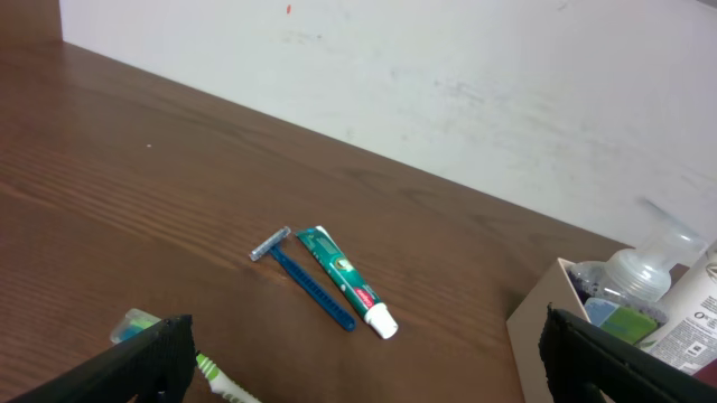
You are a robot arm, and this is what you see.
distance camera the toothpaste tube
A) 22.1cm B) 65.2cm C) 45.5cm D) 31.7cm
D

